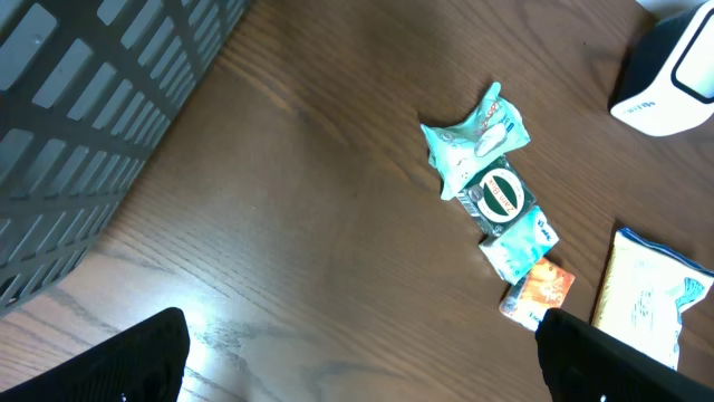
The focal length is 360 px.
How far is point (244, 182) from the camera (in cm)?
33.9
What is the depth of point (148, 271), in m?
0.319
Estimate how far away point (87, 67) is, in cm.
15.3
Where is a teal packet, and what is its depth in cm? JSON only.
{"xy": [466, 144], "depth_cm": 35.5}
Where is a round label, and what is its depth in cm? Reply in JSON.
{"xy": [502, 201], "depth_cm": 37.6}
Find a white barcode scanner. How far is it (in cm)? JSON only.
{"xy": [663, 102], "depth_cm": 39.0}
